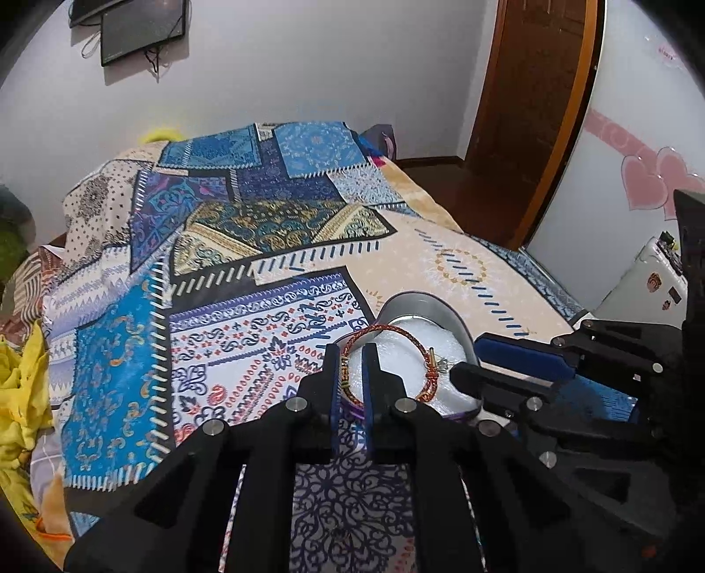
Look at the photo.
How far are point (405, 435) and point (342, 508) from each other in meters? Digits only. 0.103
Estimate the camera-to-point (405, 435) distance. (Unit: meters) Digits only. 0.070
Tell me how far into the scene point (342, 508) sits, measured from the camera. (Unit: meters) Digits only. 0.119
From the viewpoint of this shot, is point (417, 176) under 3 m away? yes
